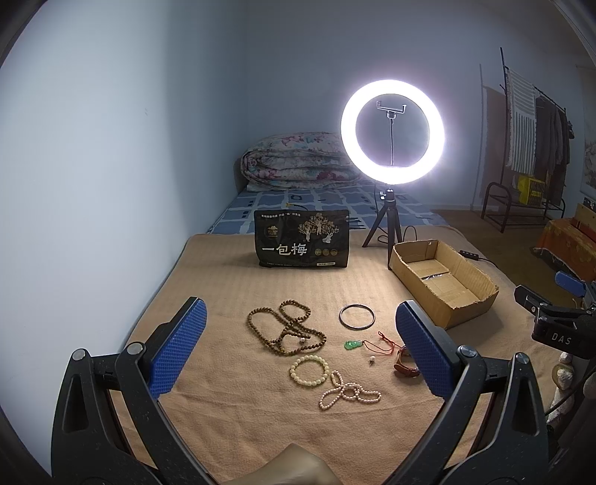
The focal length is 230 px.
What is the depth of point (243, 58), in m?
1.219
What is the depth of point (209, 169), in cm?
87.6
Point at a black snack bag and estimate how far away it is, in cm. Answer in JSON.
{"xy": [288, 238], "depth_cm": 57.0}
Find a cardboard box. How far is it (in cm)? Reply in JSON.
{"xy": [452, 290], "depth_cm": 44.9}
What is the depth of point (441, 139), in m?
0.451
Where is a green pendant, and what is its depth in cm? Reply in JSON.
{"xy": [350, 344], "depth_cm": 36.0}
